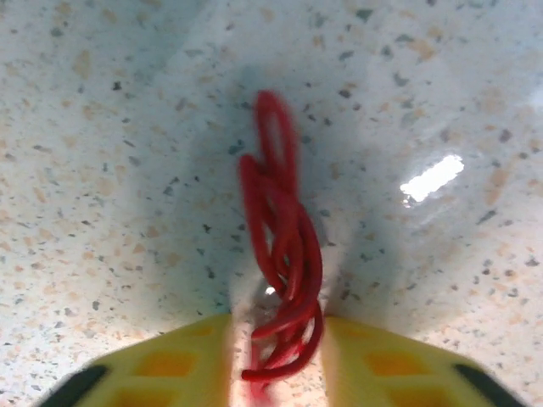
<question>If I'm looking through this camera, how far away is the point at (x=21, y=387)?
a) 53.4 centimetres
b) 5.1 centimetres
c) 11.1 centimetres
d) 24.4 centimetres</question>
<answer>c</answer>
<question>How far away from the viewer does the point at (x=243, y=387) sit?
a) 46.0 centimetres
b) 21.8 centimetres
c) 4.9 centimetres
d) 10.4 centimetres</question>
<answer>d</answer>
<question>Would you say the point at (x=277, y=206) sits under 17 centimetres away from the camera?
a) Yes
b) No</question>
<answer>a</answer>
<question>need distance the point at (x=253, y=164) to the point at (x=243, y=387)
a) 4.0 centimetres
b) 13.5 centimetres
c) 2.2 centimetres
d) 7.4 centimetres</question>
<answer>d</answer>
<question>Checking: how far is the point at (x=526, y=296) from my camera right now?
a) 14.3 centimetres
b) 43.2 centimetres
c) 8.2 centimetres
d) 24.8 centimetres</question>
<answer>c</answer>
